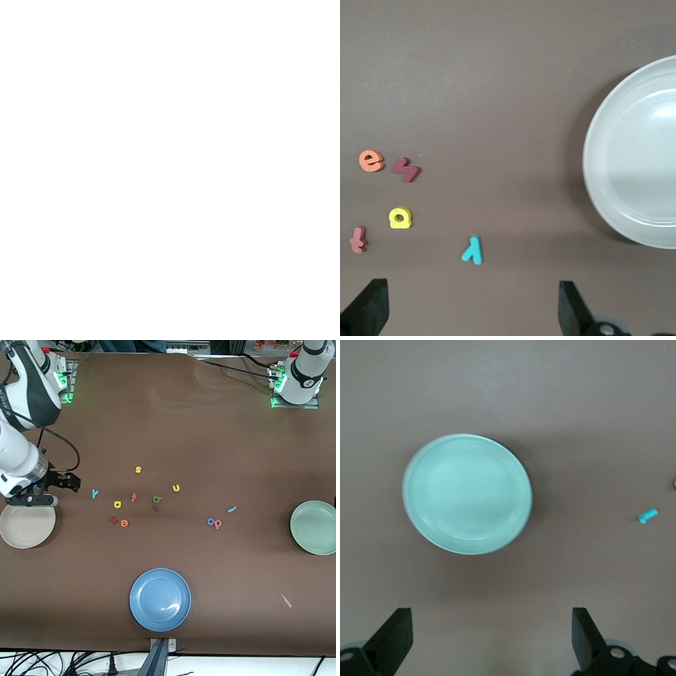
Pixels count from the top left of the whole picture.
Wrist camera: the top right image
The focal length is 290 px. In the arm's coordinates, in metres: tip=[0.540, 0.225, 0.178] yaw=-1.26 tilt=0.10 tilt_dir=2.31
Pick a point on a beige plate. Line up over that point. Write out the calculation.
Beige plate: at (666, 150)
Going straight down, the gripper lands at: (498, 208)
Offset right in the picture ≈ 0.183 m
Offset up in the picture ≈ 0.067 m
Picture right, in the arm's axes = (cos(yaw), sin(yaw)) = (cos(-1.26), sin(-1.26)) = (0.306, -0.952)
Picture up, in the arm's axes = (-sin(yaw), cos(yaw)) = (0.952, 0.306)
Move = offset right · picture right + offset up · picture up = 0.183 · (0.306, -0.952) + 0.067 · (0.952, 0.306) = (0.120, -0.154) m
Target = tip + move = (0.540, 0.225) + (0.120, -0.154) = (0.660, 0.071) m
Distance to move = √(0.120² + (-0.154)²) = 0.195 m
Lined up before moving (within 0.02 m)? 0.195 ≥ 0.02, so no
